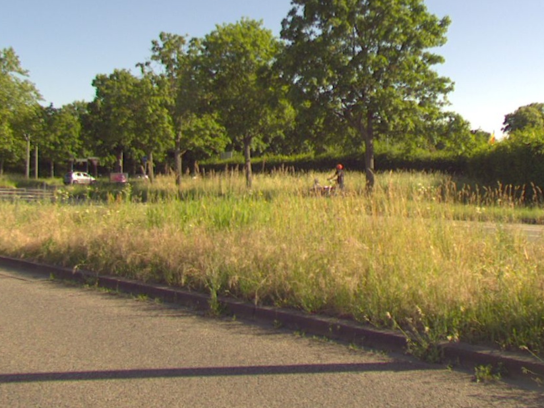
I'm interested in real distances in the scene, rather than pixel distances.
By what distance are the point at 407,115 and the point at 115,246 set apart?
1045 inches

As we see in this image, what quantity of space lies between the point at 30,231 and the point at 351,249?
670 centimetres

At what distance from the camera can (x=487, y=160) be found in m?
34.6

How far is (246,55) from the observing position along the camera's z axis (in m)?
36.9

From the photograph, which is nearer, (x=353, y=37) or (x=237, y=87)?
(x=353, y=37)

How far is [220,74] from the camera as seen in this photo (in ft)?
128

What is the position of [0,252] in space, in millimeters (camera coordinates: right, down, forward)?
(-4376, 741, 11015)

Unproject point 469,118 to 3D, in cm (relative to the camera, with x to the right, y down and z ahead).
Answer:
(997, -419, 3256)

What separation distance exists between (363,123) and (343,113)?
3.88ft

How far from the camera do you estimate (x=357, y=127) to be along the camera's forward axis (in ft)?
124

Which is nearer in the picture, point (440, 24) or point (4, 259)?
point (4, 259)

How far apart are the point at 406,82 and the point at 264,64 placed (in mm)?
8523

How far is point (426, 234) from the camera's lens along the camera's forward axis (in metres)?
7.36

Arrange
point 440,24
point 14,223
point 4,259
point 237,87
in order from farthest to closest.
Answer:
point 237,87 > point 440,24 > point 14,223 > point 4,259

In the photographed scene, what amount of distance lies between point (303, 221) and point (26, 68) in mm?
65592

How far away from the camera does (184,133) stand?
46867 millimetres

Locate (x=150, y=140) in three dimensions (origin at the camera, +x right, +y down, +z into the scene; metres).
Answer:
(-10.17, -5.30, 55.93)

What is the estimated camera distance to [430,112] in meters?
32.6

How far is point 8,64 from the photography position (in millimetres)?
66172

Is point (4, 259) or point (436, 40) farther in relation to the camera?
point (436, 40)

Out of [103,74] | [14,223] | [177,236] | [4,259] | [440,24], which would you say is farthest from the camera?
[103,74]

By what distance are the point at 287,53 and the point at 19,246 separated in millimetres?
23623

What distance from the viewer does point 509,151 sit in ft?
99.4
